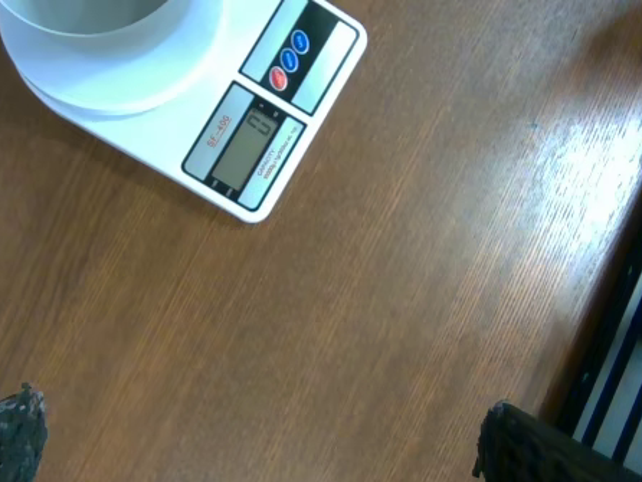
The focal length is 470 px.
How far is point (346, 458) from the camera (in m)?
0.297
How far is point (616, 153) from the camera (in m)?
0.317
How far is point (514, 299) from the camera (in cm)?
30.7
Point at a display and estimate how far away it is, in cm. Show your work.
Pixel: (258, 128)
Edges: (225, 182), (266, 115)
Size in the image = sqrt((266 - 225)**2 + (182 - 115)**2) = 79 px
Physical size ~ 5.1 cm
Distance = focal length * physical size / size in the image = 470 * 5.1 / 79 = 30.3 cm
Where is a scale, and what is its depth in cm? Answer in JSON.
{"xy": [203, 87], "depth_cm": 29.7}
